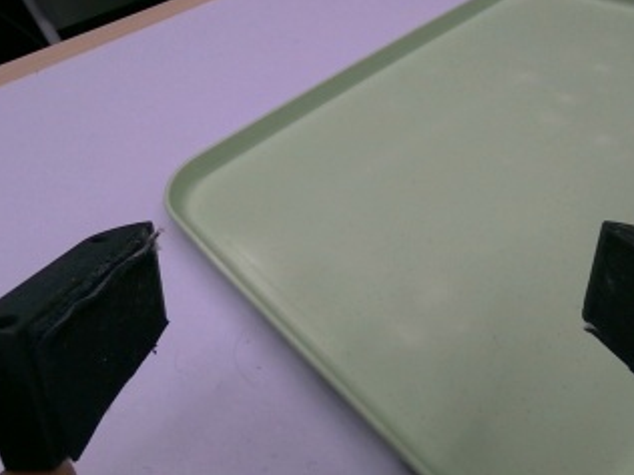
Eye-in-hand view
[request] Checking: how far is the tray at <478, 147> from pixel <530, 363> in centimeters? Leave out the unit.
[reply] 13.0
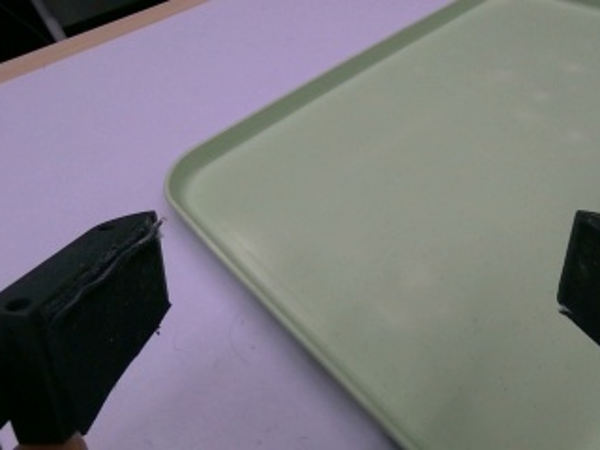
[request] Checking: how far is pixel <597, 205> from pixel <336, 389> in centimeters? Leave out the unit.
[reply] 16.2
